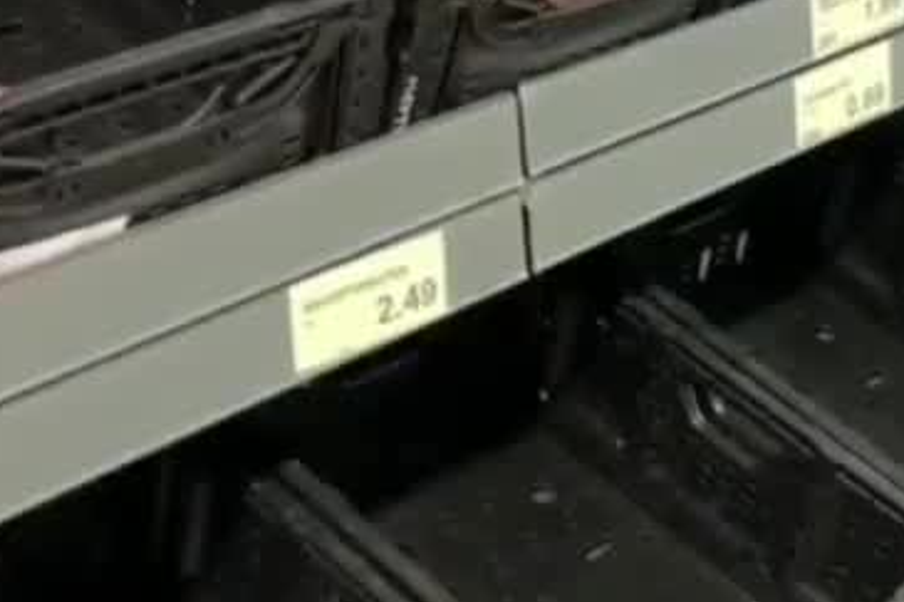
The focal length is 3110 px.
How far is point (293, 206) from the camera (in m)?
1.802
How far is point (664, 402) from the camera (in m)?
2.390
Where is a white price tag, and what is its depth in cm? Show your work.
Pixel: (367, 301)
Edges: (293, 343), (447, 258)
Apparent size = sqrt((447 - 293)^2 + (343 - 258)^2) = 176 px
True size ≈ 10.5 cm
Depth = focal length * true size / apparent size = 3110 * 10.5 / 176 = 185.5 cm
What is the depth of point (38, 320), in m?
1.689
